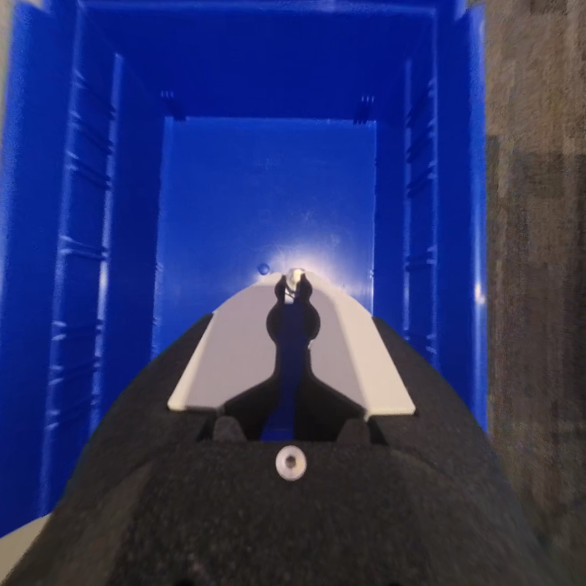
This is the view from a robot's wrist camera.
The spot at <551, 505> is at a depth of 892 mm.
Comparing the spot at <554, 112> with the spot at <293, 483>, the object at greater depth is the spot at <554, 112>.
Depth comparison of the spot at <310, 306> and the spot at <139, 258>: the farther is the spot at <139, 258>.
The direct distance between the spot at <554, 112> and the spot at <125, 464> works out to 1585 mm.
